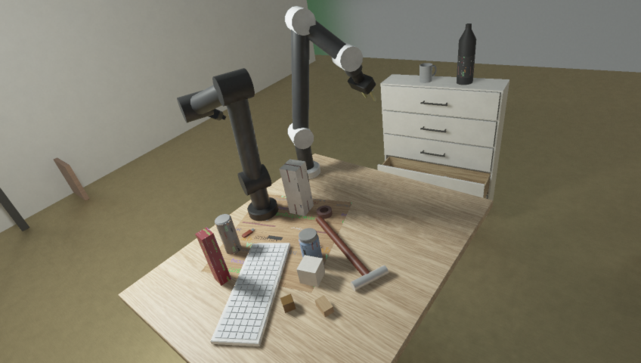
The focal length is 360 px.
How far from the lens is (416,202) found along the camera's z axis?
129.3 centimetres

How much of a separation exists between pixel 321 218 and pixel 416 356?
0.88m

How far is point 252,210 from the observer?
52.47 inches

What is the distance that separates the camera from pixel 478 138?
208.7 centimetres

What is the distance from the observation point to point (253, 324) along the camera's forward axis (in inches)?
37.00

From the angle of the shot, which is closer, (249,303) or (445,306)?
(249,303)

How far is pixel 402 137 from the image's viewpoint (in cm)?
236.1

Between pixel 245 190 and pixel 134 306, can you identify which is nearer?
pixel 134 306

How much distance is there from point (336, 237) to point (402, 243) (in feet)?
0.67

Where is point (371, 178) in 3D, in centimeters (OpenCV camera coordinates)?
(20.5, -1.4, 146.4)

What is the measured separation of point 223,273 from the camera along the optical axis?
1079 millimetres

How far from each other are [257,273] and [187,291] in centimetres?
21.6

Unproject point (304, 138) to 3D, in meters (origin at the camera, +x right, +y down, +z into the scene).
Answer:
(-0.064, -0.170, 1.428)

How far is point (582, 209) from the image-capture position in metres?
2.27

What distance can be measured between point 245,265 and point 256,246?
0.08 meters

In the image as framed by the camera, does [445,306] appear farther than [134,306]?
Yes

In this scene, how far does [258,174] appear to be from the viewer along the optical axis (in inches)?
49.14

